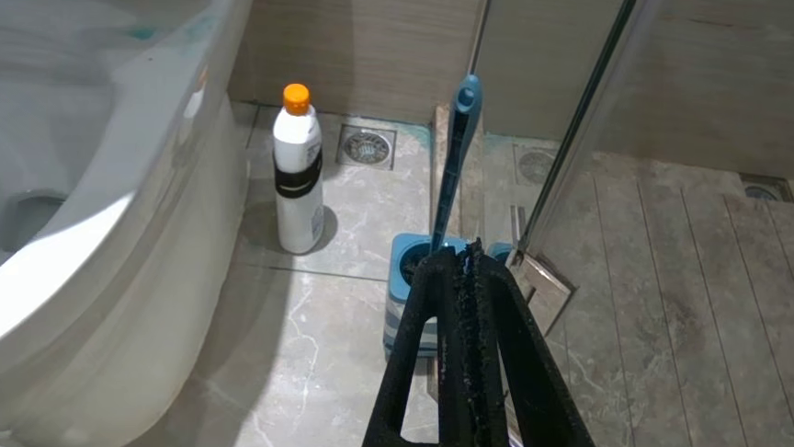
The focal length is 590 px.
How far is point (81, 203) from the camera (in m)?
0.394
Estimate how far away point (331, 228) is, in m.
0.875
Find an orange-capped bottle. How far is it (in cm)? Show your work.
Position in the image: (299, 170)
Edge pixels: (274, 169), (322, 168)
Size in pixels = √((322 - 274)² + (169 - 168)²) = 48 px
Physical size ≈ 6.0 cm
Distance from the camera = focal length × physical size / size in pixels = 590 × 6.0 / 48 = 73.8 cm
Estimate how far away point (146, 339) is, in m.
0.595
